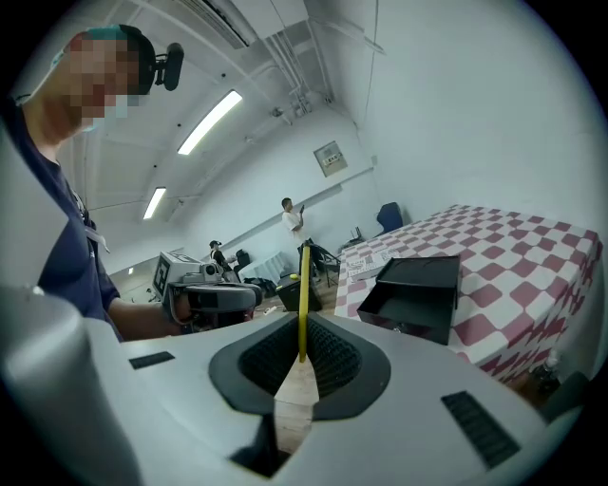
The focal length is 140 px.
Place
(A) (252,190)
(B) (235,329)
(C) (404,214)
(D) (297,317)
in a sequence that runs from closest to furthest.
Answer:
(B) (235,329)
(D) (297,317)
(C) (404,214)
(A) (252,190)

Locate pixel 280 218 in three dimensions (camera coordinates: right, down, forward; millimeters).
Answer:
(-497, -494, 3045)

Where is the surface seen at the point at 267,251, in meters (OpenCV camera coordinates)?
(-0.868, 0.226, 3.357)

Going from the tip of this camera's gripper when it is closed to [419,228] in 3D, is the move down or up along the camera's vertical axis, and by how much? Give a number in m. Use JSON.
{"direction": "up", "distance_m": 0.141}

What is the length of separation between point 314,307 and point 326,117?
3.294 m

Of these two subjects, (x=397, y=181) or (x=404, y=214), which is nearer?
(x=397, y=181)

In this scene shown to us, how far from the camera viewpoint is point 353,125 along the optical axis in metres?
2.167

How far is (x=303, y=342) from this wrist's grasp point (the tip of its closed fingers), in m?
0.027

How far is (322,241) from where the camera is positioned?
2968 mm

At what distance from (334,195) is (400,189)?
1213 millimetres

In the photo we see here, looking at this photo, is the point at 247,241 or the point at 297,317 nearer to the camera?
the point at 297,317

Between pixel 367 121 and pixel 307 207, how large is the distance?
1835 millimetres

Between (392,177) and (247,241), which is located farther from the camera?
(247,241)

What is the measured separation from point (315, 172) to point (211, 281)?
2.803 metres

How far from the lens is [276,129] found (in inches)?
98.74

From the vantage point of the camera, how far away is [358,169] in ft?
7.874

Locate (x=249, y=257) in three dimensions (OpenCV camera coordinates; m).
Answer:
(-1.407, 0.417, 3.563)

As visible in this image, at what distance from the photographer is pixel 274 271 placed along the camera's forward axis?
2636mm

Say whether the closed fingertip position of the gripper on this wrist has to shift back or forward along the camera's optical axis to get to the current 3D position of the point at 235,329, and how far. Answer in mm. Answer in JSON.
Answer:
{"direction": "back", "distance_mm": 32}

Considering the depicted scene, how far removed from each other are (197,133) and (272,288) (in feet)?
9.722

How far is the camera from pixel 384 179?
2.145 m

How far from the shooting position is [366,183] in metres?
2.441

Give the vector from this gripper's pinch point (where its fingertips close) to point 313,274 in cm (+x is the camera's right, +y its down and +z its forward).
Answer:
(20.3, 58.7, 260.3)

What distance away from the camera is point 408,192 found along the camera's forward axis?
5.038 feet

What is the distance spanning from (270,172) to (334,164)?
133.2cm

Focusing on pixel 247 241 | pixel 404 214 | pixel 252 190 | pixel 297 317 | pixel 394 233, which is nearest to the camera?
pixel 297 317

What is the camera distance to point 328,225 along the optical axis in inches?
112.33
